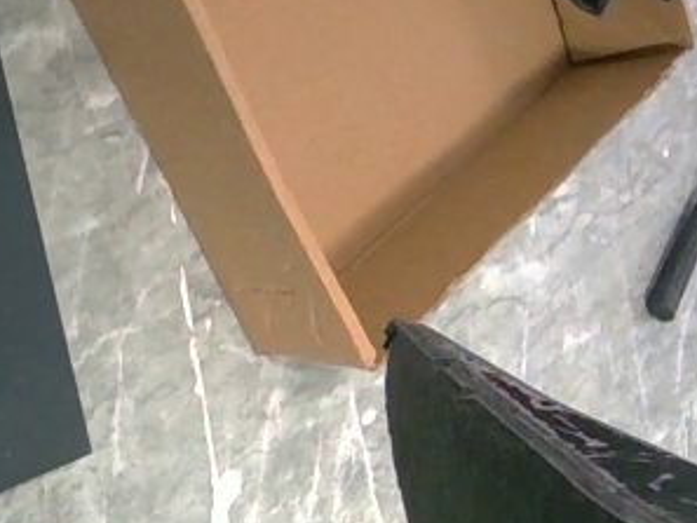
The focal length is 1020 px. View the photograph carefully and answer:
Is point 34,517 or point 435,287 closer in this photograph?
point 34,517

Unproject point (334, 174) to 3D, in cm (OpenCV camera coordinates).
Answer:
(-0.7, -3.7, 43.3)

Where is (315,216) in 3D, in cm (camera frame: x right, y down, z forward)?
(-1.5, -1.9, 42.5)

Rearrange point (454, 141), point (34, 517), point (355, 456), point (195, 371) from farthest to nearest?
point (454, 141) → point (355, 456) → point (195, 371) → point (34, 517)

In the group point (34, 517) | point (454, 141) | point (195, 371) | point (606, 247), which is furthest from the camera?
point (606, 247)

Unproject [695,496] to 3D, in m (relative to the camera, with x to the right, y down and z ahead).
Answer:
(0.028, 0.019, 0.093)

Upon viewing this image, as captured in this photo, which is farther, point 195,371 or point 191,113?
point 195,371

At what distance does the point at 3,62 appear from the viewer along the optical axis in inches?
12.88

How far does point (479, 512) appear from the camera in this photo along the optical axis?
0.116 m

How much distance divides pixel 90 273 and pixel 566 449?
10.80 inches

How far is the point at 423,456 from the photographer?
0.134 metres

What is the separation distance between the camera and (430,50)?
47.4 centimetres

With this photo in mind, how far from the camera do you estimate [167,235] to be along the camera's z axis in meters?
0.376

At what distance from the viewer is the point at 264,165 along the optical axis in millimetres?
330

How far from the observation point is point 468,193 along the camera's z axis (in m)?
0.461

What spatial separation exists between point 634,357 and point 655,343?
0.072 feet

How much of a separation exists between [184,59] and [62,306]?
96 millimetres

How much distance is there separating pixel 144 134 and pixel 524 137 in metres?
0.199

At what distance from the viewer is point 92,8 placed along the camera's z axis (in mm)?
339

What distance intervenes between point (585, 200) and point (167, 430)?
0.281 m

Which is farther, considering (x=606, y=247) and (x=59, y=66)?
(x=606, y=247)

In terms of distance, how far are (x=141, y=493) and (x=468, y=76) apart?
248 millimetres

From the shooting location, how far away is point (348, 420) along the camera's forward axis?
1.457 ft
